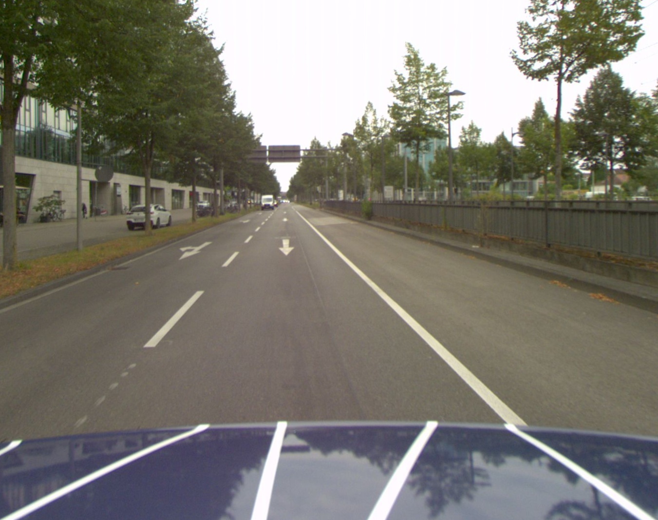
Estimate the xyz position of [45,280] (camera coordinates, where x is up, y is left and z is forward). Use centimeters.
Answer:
(-44, 587, 870)

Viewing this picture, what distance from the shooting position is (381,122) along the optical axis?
28530mm

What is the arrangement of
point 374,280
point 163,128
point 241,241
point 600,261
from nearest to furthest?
point 600,261 → point 374,280 → point 163,128 → point 241,241

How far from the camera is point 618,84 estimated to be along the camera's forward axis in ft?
127

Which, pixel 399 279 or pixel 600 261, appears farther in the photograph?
pixel 399 279

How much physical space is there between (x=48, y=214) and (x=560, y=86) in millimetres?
34144

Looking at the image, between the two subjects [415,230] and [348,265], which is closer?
[348,265]

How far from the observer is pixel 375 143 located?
1188 inches

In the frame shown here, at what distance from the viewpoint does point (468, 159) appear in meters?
40.4

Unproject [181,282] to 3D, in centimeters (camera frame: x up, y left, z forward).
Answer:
(-47, 321, 939)

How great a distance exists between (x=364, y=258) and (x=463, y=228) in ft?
11.2

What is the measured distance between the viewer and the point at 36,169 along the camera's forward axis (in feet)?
101

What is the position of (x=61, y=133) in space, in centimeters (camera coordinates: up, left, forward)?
(1069, 2301, 3469)

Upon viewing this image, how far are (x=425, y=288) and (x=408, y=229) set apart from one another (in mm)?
10903

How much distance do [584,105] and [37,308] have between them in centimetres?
4425

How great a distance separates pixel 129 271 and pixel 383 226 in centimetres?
1347

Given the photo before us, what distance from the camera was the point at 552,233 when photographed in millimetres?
9234

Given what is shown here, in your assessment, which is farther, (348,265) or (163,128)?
(163,128)

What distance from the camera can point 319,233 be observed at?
67.3ft

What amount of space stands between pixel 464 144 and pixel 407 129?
22816 millimetres

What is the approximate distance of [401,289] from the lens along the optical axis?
8362mm

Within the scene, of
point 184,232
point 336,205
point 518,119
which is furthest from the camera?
point 518,119

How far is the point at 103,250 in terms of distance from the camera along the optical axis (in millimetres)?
14015
